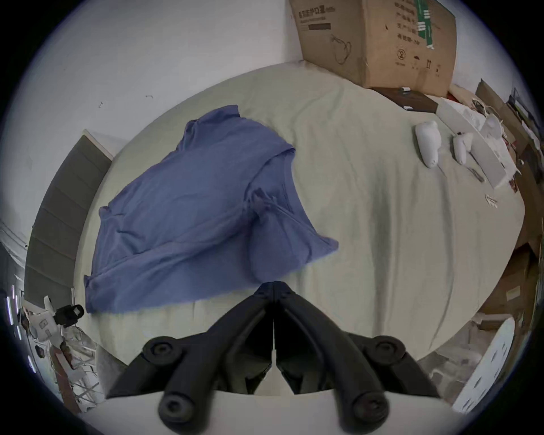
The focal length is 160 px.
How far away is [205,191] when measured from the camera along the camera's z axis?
0.260m

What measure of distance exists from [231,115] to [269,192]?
26.1 centimetres

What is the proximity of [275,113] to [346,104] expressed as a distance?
0.575 ft

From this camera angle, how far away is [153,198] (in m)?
0.302

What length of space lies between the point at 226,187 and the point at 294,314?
0.733 feet

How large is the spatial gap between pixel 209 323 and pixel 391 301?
0.704 ft

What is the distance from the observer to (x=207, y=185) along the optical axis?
266 mm

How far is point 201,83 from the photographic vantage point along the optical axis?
648 millimetres

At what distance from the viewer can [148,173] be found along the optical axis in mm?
359

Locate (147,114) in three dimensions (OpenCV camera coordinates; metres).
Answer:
(-0.792, -0.656, 0.679)

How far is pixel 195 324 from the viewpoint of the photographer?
167 millimetres

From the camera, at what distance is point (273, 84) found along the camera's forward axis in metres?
0.435

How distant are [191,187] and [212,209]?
3.23 inches

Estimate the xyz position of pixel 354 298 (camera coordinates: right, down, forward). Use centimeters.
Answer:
(8.7, 8.4, 14.2)

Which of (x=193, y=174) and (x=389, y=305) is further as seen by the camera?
(x=193, y=174)

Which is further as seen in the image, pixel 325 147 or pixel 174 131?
pixel 174 131

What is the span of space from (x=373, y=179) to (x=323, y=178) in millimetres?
73

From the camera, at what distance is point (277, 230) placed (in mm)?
190

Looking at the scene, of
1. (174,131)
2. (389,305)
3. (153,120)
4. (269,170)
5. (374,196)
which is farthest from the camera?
(153,120)

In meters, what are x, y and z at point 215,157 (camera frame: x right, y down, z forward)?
(-0.115, -0.122, 0.298)

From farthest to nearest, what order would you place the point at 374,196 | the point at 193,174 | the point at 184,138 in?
the point at 184,138 > the point at 193,174 > the point at 374,196

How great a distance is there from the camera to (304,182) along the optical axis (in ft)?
0.720
